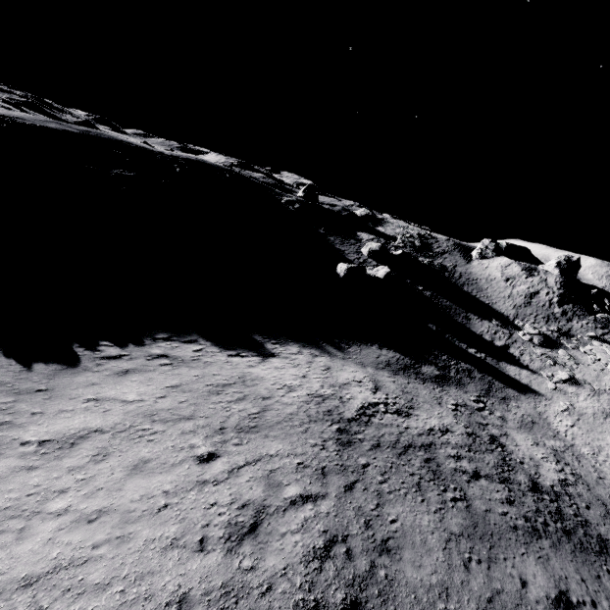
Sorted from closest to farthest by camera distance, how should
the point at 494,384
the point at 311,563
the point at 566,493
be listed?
the point at 311,563 < the point at 566,493 < the point at 494,384

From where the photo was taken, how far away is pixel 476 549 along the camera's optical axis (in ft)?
35.2

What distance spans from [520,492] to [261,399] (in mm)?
12842

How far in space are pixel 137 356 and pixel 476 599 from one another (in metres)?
15.2

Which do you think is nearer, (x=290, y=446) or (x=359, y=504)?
(x=359, y=504)

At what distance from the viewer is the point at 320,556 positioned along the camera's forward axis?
8.70m

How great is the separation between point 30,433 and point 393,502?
39.9 ft

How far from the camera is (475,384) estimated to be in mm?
25482

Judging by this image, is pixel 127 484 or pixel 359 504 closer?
pixel 127 484

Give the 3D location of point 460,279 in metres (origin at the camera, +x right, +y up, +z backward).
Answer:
(19.67, 3.25, -39.98)

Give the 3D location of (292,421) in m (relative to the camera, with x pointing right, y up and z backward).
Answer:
(-0.55, -5.09, -13.71)

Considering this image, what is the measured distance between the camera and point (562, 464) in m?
19.1

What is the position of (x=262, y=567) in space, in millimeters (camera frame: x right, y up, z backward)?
(-1094, -6702, -8011)

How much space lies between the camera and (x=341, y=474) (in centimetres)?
1172

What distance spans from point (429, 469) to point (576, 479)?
11.1 metres

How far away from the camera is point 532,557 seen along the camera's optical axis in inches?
448

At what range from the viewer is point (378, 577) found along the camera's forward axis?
8.69 m

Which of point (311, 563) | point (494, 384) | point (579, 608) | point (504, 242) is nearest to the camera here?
point (311, 563)

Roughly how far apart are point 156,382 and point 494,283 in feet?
132

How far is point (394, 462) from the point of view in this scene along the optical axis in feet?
44.0

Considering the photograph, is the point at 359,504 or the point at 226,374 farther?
the point at 226,374

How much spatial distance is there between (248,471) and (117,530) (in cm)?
393

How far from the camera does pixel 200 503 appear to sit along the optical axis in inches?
356
